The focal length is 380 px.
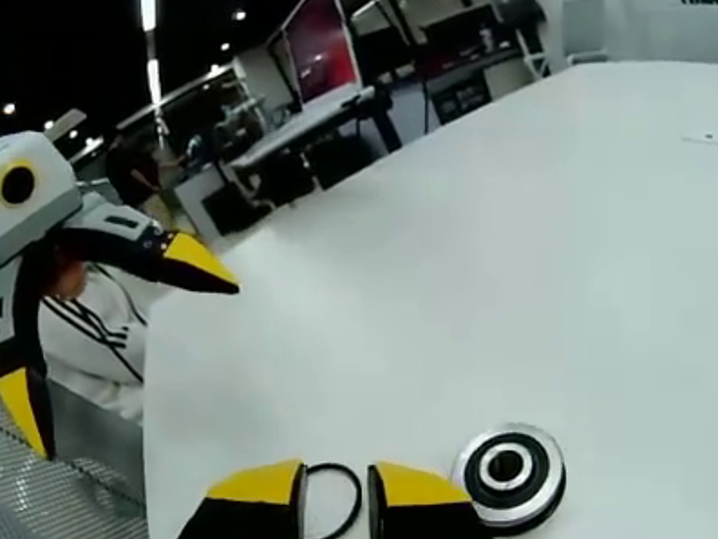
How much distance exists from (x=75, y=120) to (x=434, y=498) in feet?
14.767

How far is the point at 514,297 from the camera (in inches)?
8.60

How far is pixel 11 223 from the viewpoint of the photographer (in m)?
0.151

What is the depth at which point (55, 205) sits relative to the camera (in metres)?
0.177

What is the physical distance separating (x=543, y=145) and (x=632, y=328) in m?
0.322

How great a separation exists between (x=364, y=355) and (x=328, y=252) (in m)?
0.174

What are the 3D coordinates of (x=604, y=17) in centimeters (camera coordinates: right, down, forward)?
(132.1, -132.4, 137.5)

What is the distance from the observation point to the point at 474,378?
0.181 m

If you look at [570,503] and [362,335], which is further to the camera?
[362,335]

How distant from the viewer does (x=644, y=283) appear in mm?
176

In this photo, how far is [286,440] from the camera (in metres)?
0.192

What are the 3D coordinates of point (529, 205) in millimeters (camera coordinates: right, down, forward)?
(147, -55, 305)

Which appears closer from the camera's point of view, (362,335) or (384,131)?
(362,335)

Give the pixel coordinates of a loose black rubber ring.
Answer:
(346, 505)

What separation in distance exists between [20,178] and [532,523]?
0.291 m

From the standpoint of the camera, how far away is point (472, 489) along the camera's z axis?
0.114 m

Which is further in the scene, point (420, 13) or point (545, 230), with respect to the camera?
point (420, 13)

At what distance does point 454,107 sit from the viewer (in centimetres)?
186.9
